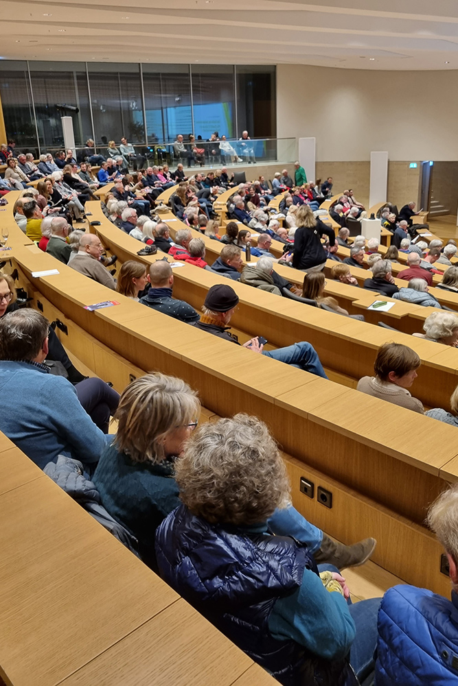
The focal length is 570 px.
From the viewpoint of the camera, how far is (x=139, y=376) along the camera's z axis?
3.67 meters

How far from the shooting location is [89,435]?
2.24m

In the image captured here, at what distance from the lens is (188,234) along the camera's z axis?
7.02 meters

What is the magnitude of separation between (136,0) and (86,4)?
121 centimetres

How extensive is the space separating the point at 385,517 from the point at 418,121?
874 inches

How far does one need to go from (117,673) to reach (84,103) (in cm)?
2121

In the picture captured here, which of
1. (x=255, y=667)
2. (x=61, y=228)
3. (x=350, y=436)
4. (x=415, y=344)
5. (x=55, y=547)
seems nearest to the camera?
(x=255, y=667)

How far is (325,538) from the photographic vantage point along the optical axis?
80.0 inches

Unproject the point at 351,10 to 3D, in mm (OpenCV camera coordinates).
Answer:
(2375, -6430, 11016)

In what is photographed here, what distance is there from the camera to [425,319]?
447cm

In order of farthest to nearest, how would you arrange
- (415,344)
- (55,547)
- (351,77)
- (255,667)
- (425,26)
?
(351,77)
(425,26)
(415,344)
(55,547)
(255,667)

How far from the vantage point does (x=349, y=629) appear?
4.64 feet

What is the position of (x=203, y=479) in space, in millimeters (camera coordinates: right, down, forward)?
(-64, 341, 1426)

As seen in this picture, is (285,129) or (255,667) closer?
(255,667)

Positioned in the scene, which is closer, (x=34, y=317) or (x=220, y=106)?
(x=34, y=317)

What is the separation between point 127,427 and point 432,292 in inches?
201

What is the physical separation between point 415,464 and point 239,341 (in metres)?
3.19

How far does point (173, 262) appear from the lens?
5.91 metres

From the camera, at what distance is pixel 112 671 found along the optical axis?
48.2 inches

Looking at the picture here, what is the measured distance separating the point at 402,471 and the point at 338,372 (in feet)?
6.94

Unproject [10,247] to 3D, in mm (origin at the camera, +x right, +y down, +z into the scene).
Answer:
(-2355, -1033, 6148)

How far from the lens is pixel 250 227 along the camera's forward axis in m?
11.2

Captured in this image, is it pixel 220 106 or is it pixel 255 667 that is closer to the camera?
pixel 255 667
